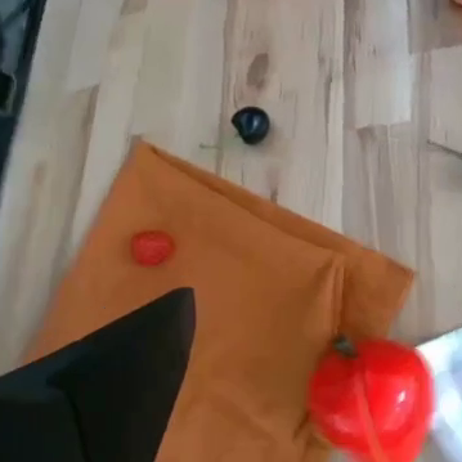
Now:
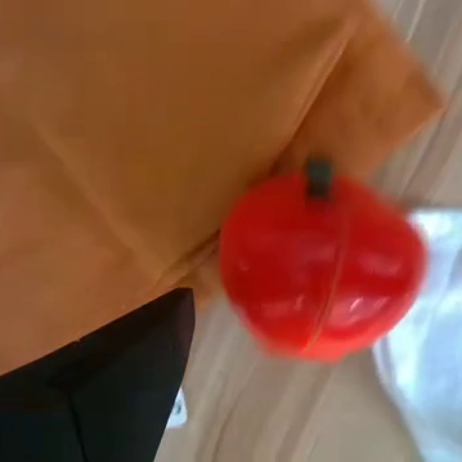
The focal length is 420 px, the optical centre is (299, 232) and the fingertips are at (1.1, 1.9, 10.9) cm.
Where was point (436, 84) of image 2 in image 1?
[404, 262]
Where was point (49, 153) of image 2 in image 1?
[212, 391]
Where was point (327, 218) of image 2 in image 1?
[357, 367]
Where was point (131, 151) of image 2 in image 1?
[253, 372]
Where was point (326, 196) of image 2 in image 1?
[357, 354]
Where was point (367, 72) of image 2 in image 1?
[362, 276]
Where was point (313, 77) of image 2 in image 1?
[329, 294]
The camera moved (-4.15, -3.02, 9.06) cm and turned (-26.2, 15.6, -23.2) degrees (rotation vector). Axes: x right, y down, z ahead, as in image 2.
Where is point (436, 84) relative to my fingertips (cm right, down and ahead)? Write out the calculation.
Match in image 1: (404, 262)
Lens distortion: small
Corrected for the turn = (404, 262) rotated by (26.2, -15.6, 23.2) degrees = (311, 86)
Disparity in x = 311 − 436 = -125 px
Pixels from centre = 311 − 299 = 12 px
Depth = (focal length × move right − pixels from centre × move ahead) / disparity = (420 × (-4.15) − 12 × 9.06) / (-125) = (-1743 − 108.72) / (-125) = -1851.72 / (-125) = 14.8 cm
Right of the camera = (x − centre x) × depth / focal length = (436 − 299) × 14.8 / 420 = 4.8 cm
Down from the camera = (y − centre y) × depth / focal length = (84 − 232) × 14.8 / 420 = -5.2 cm
Offset = (right, down, depth) − fingertips = (4.8, -5.2, 14.8) − (1.1, 1.9, 10.9) = (3.7, -7.1, 3.9) cm
Between the fingers? no
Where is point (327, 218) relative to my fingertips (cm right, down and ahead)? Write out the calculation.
Match in image 1: (357, 367)
Lens distortion: small
Corrected for the turn = (357, 367) rotated by (26.2, -15.6, 23.2) degrees = (225, 163)
Disparity in x = 225 − 327 = -102 px
Pixels from centre = 225 − 299 = -74 px
Depth = (focal length × move right − pixels from centre × move ahead) / disparity = (420 × (-4.15) − (-74) × 9.06) / (-102) = (-1743 − (-670.44)) / (-102) = -1072.56 / (-102) = 10.5 cm
Right of the camera = (x − centre x) × depth / focal length = (327 − 299) × 10.5 / 420 = 0.7 cm
Down from the camera = (y − centre y) × depth / focal length = (218 − 232) × 10.5 / 420 = -0.3 cm
Offset = (right, down, depth) − fingertips = (0.7, -0.3, 10.5) − (1.1, 1.9, 10.9) = (-0.4, -2.2, -0.4) cm
Between the fingers? no
